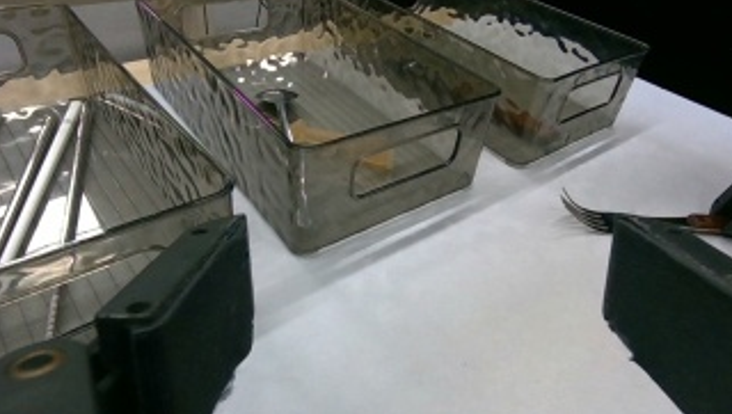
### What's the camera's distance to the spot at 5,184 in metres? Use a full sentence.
The depth of the spot at 5,184 is 0.317 metres.

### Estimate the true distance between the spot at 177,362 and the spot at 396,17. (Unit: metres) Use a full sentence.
The Euclidean distance from the spot at 177,362 to the spot at 396,17 measures 0.418 metres.

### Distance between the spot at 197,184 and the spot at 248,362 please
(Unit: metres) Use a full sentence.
A straight line from the spot at 197,184 to the spot at 248,362 would be 0.092 metres long.

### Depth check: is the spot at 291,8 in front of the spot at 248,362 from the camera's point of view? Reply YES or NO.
NO

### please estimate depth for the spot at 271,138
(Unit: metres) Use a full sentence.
By my estimate, the spot at 271,138 is 0.262 metres from the camera.

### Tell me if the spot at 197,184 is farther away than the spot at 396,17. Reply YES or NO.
NO

